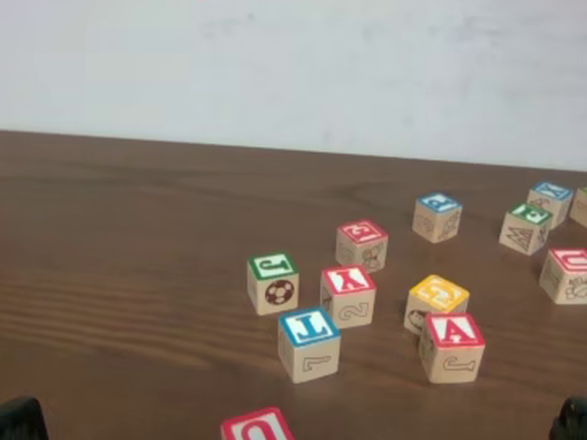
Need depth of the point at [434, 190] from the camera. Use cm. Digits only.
54.3
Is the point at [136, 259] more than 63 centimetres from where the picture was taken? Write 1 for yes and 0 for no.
0
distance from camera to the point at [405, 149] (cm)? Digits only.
60.8
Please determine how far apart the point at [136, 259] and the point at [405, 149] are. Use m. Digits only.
0.334
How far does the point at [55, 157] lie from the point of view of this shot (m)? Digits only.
0.594
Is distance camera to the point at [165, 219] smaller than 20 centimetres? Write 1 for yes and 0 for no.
0
